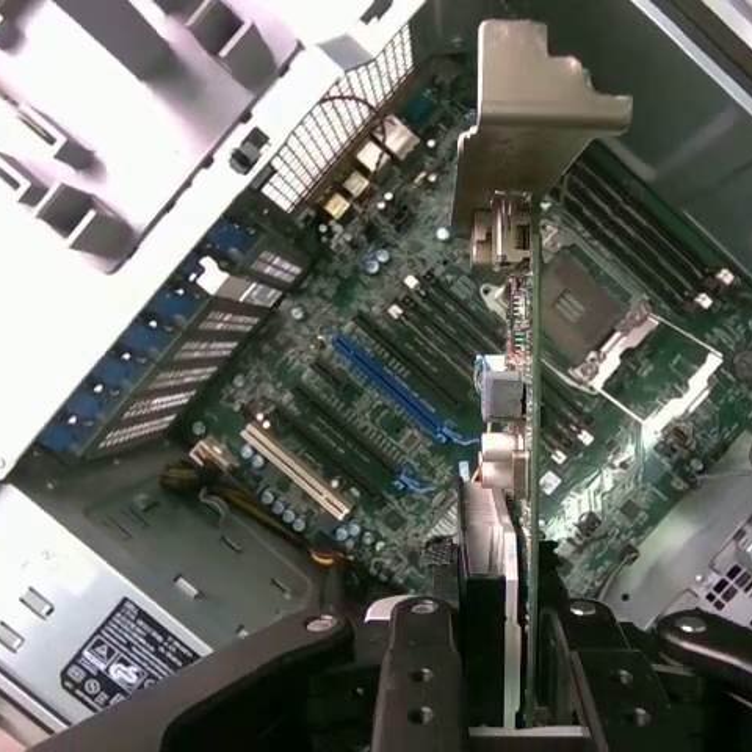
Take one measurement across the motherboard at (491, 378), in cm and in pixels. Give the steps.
Actual size ≈ 30.2 cm
Edges: (303, 213), (656, 524)
Size in the image = √((656 - 303)² + (524 - 213)²) = 470 px
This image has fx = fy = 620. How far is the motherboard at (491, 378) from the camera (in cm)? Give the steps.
Distance = focal length × actual size / size in the image = 620 × 30.2 / 470 = 39.8 cm
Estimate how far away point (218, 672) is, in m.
0.09
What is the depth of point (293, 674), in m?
0.09
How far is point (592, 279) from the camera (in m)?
0.40
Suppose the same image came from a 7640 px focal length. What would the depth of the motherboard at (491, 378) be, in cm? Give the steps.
Distance = focal length × actual size / size in the image = 7640 × 30.2 / 470 = 490.9 cm
